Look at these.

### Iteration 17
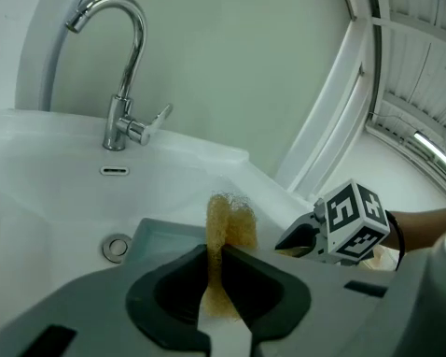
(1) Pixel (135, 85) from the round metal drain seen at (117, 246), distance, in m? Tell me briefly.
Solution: About 0.45 meters.
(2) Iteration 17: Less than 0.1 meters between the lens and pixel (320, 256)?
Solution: Nope

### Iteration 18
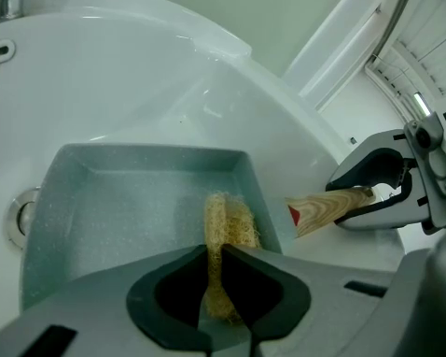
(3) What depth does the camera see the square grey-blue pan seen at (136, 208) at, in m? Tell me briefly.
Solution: Close to 0.12 meters.
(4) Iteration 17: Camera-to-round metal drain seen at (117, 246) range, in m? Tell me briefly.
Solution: About 0.22 meters.

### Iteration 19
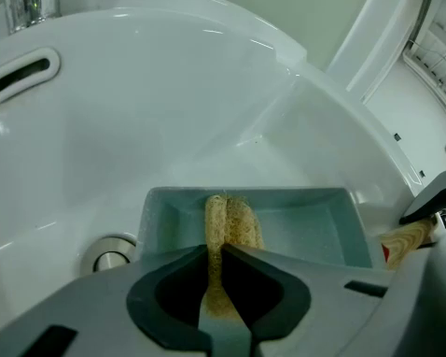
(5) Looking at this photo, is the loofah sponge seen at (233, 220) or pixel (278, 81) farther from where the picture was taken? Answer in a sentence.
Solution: The farther one is pixel (278, 81).
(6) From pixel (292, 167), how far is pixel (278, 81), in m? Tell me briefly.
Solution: Close to 0.12 meters.
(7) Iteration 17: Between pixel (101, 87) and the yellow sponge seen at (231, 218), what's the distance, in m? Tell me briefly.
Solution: Looks like 0.50 meters.

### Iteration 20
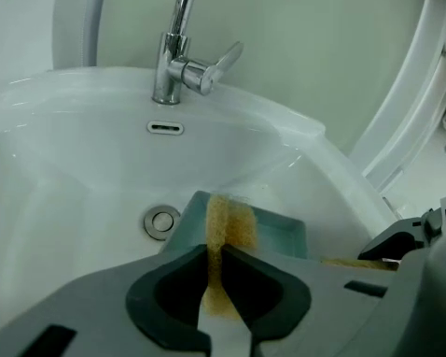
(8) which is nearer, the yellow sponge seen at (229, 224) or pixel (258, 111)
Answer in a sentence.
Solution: The yellow sponge seen at (229, 224) is in front.
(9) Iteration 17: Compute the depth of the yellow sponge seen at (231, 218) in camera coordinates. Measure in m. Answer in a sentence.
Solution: The camera is 0.11 meters from the yellow sponge seen at (231, 218).
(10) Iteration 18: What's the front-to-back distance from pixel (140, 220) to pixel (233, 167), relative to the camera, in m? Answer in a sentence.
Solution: Pixel (233, 167) is farther by 0.06 meters.
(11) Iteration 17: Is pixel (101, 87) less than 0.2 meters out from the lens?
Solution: Nope
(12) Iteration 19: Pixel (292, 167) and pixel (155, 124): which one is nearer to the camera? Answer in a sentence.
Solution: The closer one is pixel (155, 124).
